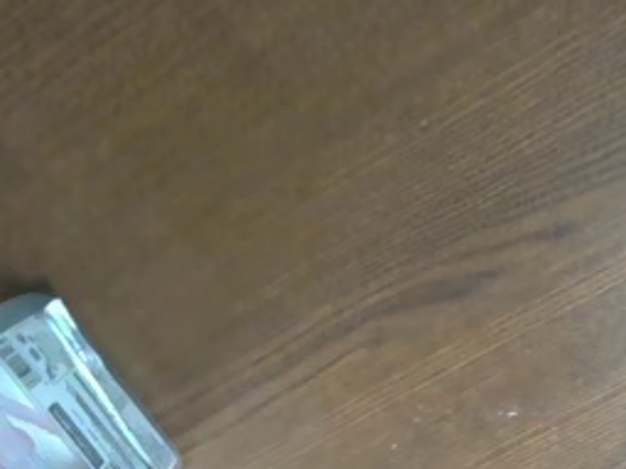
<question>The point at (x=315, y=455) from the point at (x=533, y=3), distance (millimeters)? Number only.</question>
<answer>222</answer>
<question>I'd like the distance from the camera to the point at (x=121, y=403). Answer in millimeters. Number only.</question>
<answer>367</answer>
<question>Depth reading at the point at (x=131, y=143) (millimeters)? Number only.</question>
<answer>353</answer>
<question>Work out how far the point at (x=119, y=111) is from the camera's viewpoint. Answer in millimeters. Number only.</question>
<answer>351</answer>
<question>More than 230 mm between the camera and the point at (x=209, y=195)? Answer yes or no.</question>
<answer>Yes.</answer>
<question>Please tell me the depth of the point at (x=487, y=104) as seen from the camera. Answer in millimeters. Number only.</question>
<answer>323</answer>
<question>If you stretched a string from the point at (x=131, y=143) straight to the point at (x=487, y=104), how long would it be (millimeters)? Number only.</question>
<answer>153</answer>
